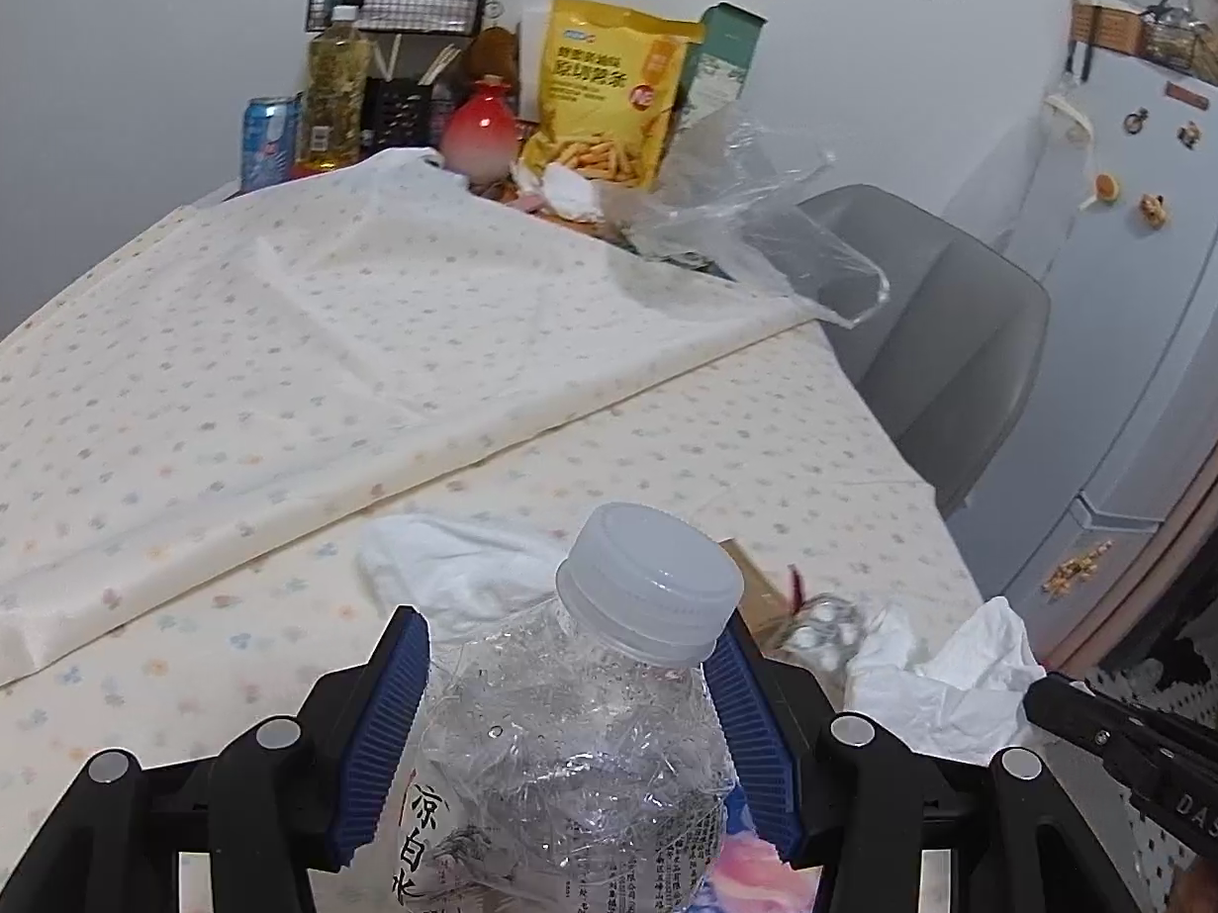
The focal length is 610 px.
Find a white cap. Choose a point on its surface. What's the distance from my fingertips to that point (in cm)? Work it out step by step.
Where the fingertips would meet: pixel (560, 621), depth ≈ 13.1 cm
White cap: pixel (649, 587), depth ≈ 10.9 cm
Forward = object depth - fingertip depth = 10.9 - 13.1 = -2.2 cm
Right of the fingertips ≈ 1.6 cm
Down from the fingertips ≈ -1.2 cm
Distance = √(forward² + right² + down²) = √((-2.2)² + 1.6² + (-1.2)²) = 3.0 cm
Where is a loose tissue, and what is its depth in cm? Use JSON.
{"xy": [949, 681], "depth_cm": 17.8}
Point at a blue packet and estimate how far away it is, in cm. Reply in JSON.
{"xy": [746, 903], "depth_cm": 15.0}
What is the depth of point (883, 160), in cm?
94.2
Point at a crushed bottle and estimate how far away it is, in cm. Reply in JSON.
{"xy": [573, 779], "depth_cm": 10.3}
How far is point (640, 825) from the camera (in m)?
0.104
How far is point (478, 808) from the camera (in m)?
0.103
